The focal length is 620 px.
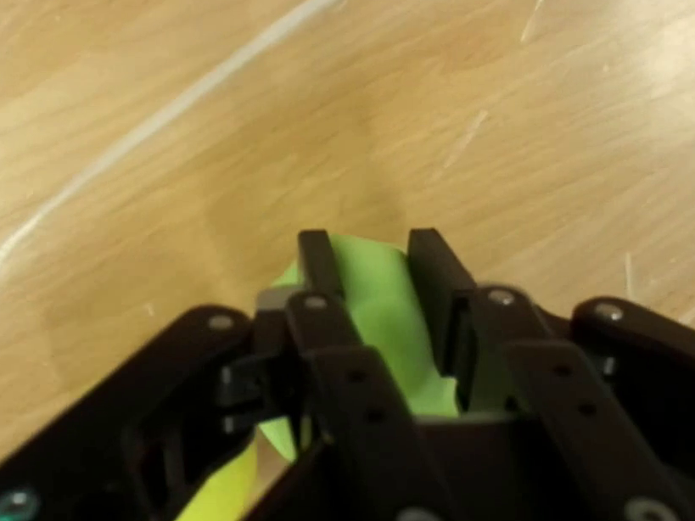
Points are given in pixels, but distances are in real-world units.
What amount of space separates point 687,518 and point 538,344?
3.7cm

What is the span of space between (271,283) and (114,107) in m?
0.074

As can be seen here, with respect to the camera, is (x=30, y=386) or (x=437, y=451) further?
(x=30, y=386)

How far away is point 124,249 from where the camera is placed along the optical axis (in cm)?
19.5

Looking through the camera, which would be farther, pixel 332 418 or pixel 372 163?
pixel 372 163

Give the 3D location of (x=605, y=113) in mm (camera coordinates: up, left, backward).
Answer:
(46, -80, -203)

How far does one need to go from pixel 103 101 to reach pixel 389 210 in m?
0.096

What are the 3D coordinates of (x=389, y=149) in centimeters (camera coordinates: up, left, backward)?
(3.5, -1.3, -19.7)

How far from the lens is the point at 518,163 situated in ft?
0.666

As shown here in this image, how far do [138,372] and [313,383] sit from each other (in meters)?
0.030

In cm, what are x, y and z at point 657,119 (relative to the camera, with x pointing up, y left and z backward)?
(4.4, -9.6, -20.5)

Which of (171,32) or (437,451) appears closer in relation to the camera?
(437,451)

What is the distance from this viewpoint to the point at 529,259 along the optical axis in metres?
0.210

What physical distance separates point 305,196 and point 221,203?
27 mm

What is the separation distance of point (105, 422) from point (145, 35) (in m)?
0.135

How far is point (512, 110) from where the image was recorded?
7.85 inches

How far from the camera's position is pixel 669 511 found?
7.3cm

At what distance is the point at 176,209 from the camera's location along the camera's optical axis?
0.638ft

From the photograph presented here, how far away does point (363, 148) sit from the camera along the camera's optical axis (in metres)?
0.196

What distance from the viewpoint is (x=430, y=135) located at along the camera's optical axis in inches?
7.79

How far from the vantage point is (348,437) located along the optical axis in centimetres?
8.1
